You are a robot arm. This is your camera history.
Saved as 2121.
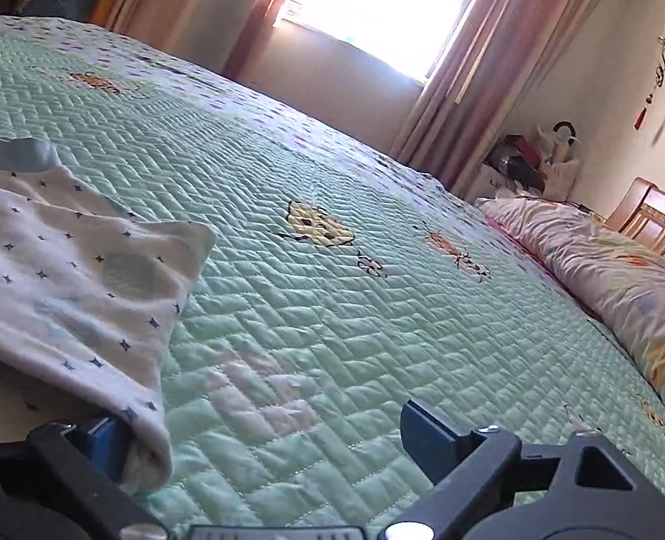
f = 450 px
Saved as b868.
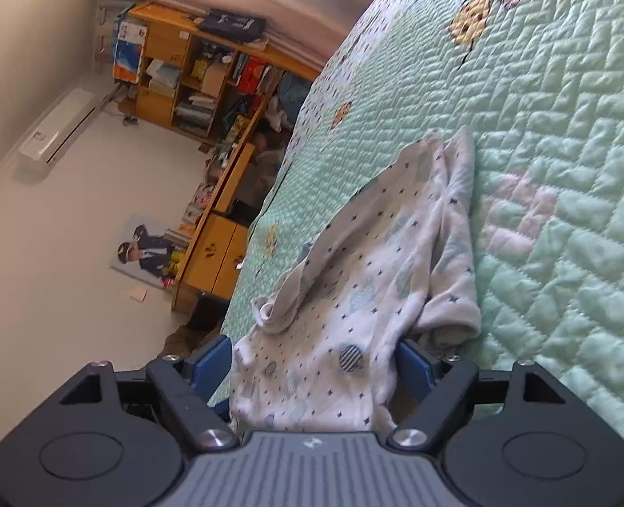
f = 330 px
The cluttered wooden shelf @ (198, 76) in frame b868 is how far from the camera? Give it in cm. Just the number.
216.1
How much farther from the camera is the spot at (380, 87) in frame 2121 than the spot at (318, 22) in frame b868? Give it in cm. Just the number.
48.4
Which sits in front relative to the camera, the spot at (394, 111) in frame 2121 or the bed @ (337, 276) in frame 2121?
bed @ (337, 276) in frame 2121
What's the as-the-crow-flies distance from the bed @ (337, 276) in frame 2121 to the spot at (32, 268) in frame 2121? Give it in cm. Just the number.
22.9
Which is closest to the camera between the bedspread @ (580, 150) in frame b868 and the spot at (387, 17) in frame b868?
bedspread @ (580, 150) in frame b868
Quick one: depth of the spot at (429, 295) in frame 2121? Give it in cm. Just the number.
40.6
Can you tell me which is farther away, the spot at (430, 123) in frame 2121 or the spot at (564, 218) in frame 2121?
spot at (430, 123) in frame 2121
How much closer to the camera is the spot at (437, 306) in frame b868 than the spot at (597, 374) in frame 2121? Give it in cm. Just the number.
37.7
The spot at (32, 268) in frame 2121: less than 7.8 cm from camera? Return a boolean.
false
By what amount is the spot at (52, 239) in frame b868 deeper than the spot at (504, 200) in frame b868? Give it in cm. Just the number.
156.3
